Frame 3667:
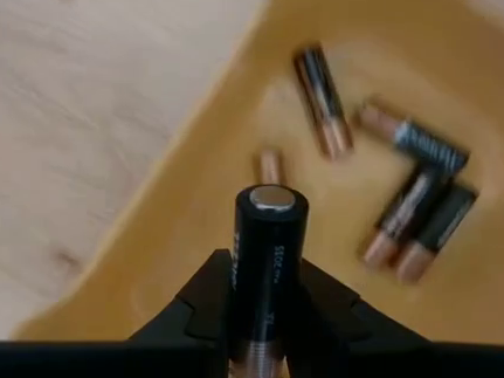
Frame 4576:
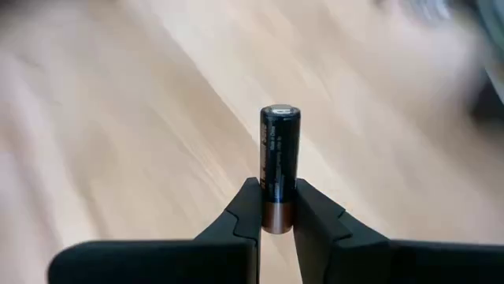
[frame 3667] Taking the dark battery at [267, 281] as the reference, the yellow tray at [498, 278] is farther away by 104 mm.
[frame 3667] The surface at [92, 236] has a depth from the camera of 187 mm.
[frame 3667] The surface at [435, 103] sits 175 mm from the camera.
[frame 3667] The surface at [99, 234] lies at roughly 187 mm from the camera.
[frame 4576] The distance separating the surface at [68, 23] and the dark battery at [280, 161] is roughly 501 mm.
